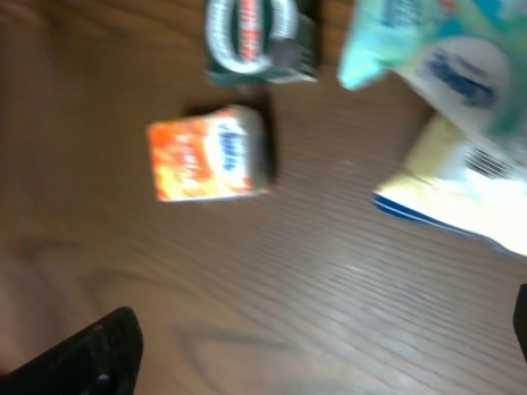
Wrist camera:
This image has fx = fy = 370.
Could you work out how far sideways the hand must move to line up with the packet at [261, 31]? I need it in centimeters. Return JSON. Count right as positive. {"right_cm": -3.0}
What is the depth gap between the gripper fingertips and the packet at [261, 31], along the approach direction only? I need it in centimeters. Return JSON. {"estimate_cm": 14.9}
